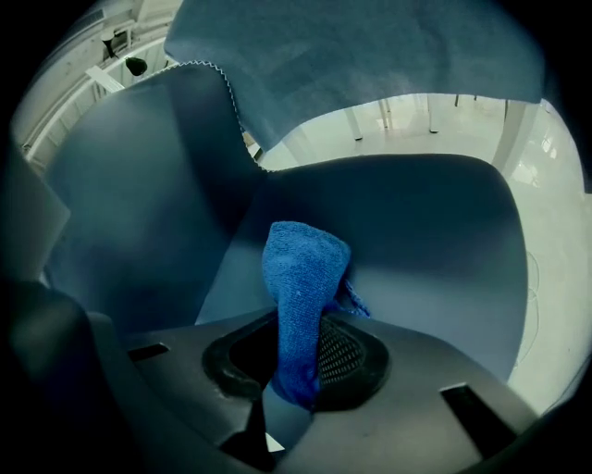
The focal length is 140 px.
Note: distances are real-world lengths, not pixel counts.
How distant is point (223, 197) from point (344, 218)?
193 mm

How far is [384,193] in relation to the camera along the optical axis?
12.8 centimetres

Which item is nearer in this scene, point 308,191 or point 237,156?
point 308,191

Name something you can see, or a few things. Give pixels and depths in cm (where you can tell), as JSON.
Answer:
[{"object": "seat", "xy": [435, 231]}, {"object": "cloth", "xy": [301, 297], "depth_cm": 8.2}]

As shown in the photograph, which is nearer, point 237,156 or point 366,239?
point 366,239

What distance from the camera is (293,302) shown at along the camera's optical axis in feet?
0.265

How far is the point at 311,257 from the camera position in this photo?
0.094 m

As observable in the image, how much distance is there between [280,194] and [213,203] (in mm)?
111

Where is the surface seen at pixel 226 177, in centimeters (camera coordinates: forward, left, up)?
(21.0, 12.2, 10.0)

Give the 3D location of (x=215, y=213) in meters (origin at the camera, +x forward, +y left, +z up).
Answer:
(0.207, 0.136, 0.038)

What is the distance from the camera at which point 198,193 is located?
0.604 ft

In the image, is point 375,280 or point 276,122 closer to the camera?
point 375,280

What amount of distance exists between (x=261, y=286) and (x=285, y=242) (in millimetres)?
85

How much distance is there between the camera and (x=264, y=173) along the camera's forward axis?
26.1cm

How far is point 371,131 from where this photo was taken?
754mm

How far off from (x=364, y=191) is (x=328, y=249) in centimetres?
8.9

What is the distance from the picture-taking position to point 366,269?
11.0 centimetres

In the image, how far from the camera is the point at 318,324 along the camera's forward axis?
0.268 ft
